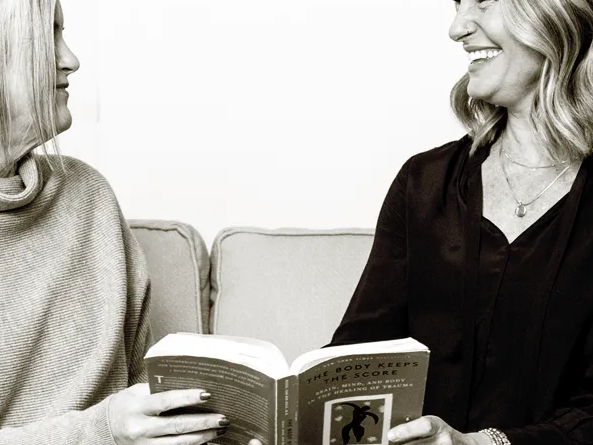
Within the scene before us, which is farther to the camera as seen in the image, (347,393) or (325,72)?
(325,72)

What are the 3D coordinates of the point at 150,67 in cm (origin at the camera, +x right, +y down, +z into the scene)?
(-35, -38, 271)

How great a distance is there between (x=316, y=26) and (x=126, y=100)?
0.50 m

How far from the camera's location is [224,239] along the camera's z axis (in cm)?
226

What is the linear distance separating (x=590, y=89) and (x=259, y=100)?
1079 millimetres

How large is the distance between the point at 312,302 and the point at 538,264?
1.83 ft

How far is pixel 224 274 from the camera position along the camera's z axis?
7.27 ft

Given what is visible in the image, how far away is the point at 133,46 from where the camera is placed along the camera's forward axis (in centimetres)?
272

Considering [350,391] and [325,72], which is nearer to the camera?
[350,391]

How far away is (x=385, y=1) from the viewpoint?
262 centimetres

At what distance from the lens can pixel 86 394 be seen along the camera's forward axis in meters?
1.72

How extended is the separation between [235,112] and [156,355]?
1391 millimetres

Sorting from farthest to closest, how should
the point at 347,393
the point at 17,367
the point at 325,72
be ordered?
1. the point at 325,72
2. the point at 17,367
3. the point at 347,393

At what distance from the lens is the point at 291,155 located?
2.69 meters

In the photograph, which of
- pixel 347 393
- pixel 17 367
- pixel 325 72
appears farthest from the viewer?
pixel 325 72

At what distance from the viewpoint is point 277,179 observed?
2.70 meters

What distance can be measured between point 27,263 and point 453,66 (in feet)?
4.09

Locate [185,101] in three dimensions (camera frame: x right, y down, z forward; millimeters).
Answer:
(-268, -292, 2698)

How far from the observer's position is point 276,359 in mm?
1374

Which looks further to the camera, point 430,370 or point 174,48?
point 174,48

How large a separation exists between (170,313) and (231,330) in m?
0.12

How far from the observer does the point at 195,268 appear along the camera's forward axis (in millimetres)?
2198

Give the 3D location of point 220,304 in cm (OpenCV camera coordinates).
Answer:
(-15, 16, 219)
